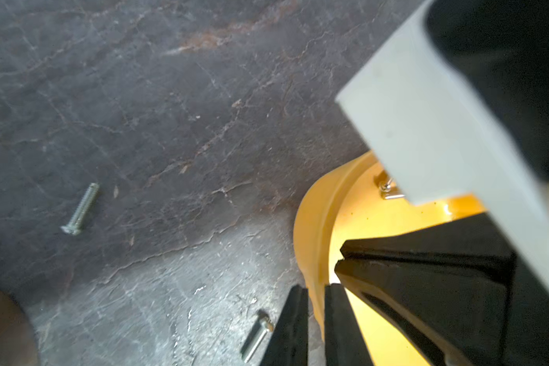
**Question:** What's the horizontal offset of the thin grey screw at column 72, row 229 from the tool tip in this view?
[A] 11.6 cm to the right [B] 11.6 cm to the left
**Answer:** B

